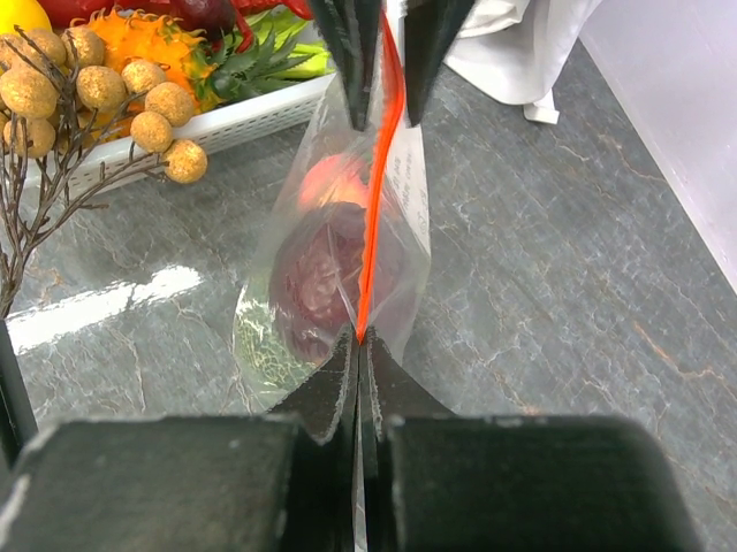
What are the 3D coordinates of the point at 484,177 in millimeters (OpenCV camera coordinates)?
(127, -108, 486)

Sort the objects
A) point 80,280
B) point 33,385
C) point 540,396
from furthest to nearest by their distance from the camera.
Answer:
1. point 540,396
2. point 80,280
3. point 33,385

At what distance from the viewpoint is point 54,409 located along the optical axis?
32.0cm

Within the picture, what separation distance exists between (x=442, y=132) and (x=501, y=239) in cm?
13.3

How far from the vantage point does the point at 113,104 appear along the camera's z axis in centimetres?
27.1

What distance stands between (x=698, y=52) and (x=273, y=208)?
0.508 m

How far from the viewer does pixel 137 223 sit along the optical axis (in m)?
0.374

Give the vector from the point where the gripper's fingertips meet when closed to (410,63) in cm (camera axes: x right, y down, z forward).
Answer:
(2.3, -12.0, 6.0)

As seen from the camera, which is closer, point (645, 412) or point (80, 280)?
point (80, 280)

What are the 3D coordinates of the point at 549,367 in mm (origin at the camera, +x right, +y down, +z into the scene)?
(179, 88, 438)

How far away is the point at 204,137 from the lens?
32.8 centimetres

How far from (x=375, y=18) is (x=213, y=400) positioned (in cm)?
29.0

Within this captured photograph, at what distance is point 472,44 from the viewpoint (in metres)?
0.508

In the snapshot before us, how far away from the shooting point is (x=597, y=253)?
49.7cm

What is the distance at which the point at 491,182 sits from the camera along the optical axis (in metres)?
0.487

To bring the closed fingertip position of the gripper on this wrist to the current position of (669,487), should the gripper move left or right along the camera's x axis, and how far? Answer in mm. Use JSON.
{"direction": "right", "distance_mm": 23}

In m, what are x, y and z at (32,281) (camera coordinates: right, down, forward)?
(-0.255, 0.003, 0.340)

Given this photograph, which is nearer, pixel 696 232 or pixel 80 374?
pixel 80 374

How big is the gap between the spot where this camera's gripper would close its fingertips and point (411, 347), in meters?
0.265

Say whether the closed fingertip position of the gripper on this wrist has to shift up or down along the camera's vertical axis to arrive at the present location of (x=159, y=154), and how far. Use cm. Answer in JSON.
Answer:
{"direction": "up", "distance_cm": 9.8}

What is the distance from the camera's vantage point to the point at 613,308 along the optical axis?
18.92 inches

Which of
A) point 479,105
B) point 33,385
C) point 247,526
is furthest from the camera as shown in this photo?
point 479,105

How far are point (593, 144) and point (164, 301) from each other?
0.513m

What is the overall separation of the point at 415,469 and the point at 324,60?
46.3 cm

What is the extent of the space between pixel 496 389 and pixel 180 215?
32.3 centimetres

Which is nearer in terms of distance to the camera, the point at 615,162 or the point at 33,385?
the point at 33,385

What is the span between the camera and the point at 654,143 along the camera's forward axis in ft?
1.876
